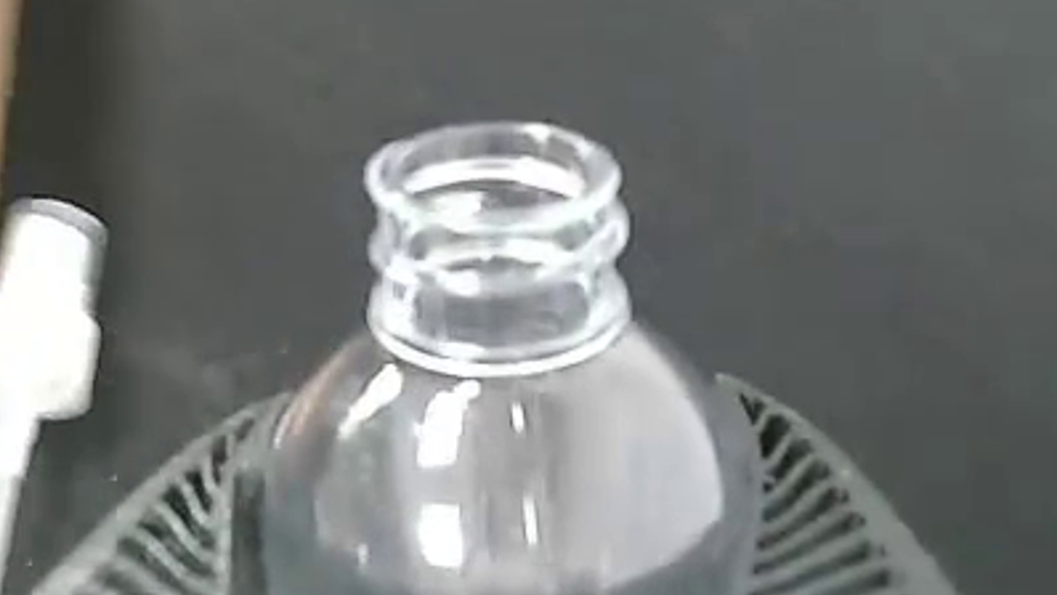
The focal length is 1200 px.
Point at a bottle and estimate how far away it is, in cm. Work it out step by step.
Position in the image: (508, 513)
Opposite edges: (264, 515), (744, 515)
Span in the image = 744 − 264 = 480 px
Real span ≈ 4.1 cm
Distance = focal length × real span ÷ span in the image = 1200 × 4.1 ÷ 480 = 10.2 cm
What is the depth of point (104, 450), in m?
0.24
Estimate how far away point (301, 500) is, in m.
0.10
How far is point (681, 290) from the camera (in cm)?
26.7
